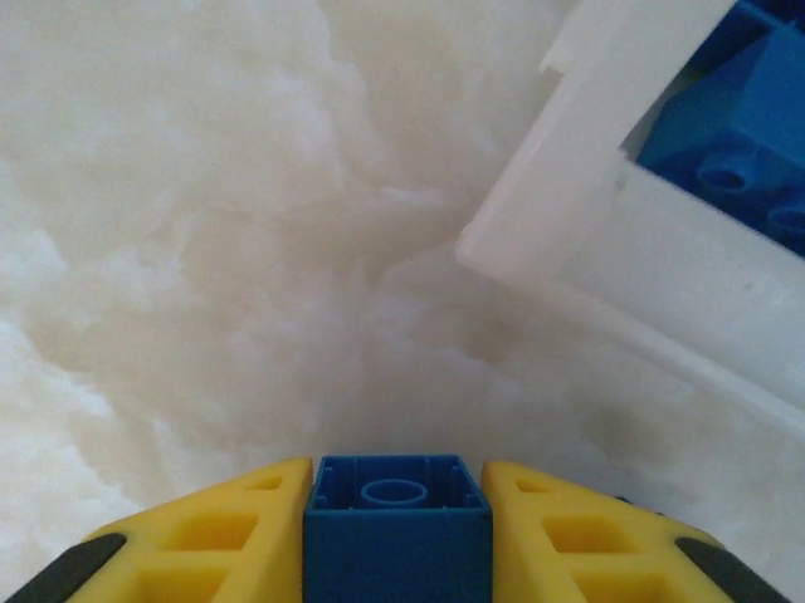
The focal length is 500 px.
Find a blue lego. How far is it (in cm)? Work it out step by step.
Location: (398, 526)
Opposite edges: (305, 528), (491, 528)
Size in pixels = 491 - 305 = 186 px
Real size: about 3.0 cm
Distance from the camera = focal length * real size / size in pixels = 500 * 3.0 / 186 = 8.1 cm
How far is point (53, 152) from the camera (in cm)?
10.9
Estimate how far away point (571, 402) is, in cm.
11.6
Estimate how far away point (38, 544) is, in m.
0.109
